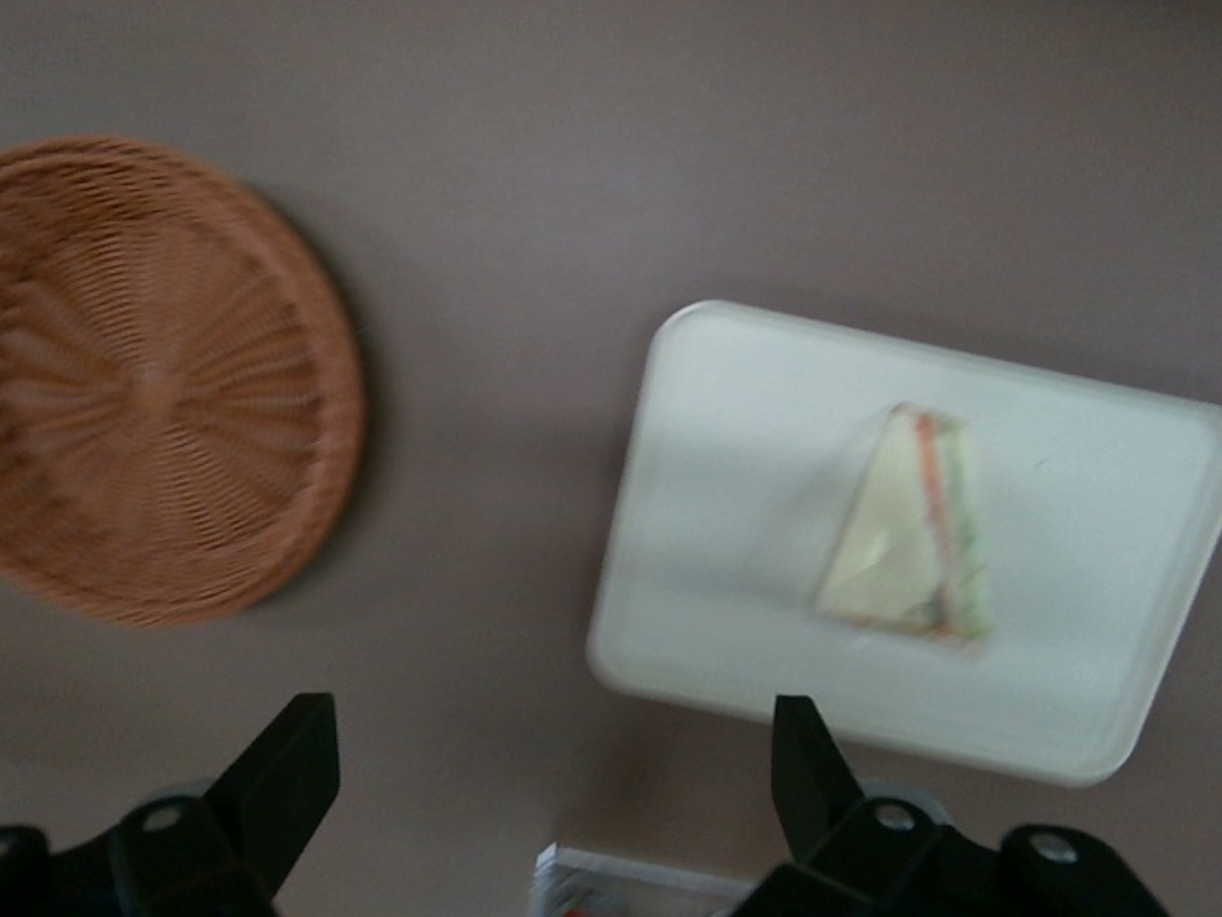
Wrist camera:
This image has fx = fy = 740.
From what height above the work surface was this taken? 479 mm
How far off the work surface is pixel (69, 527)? 16 mm
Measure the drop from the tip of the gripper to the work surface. 329 mm
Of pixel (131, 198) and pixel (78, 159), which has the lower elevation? pixel (131, 198)
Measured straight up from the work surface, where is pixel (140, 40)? 0 mm
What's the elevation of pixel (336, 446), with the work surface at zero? 55 mm
